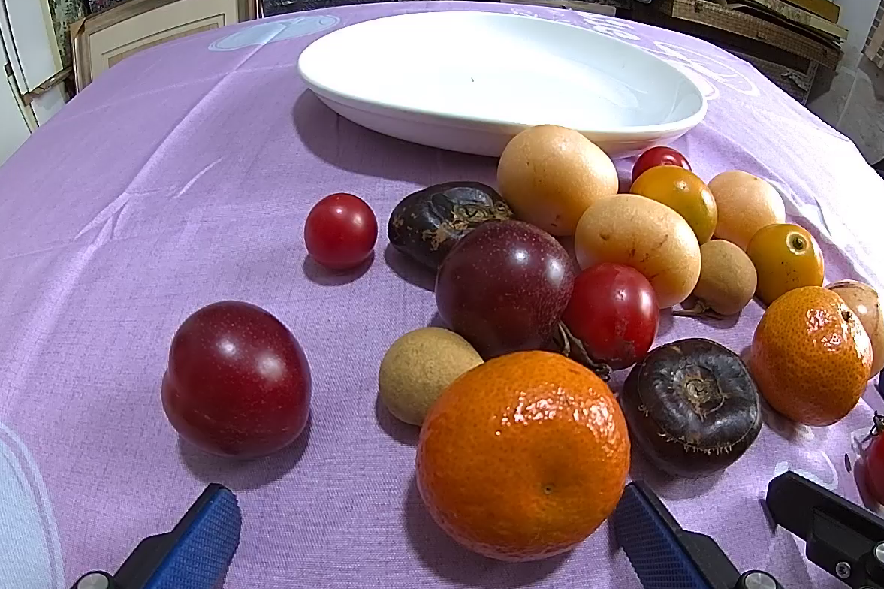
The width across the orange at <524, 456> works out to 45 millimeters.
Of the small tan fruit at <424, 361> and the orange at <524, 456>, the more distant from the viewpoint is the small tan fruit.
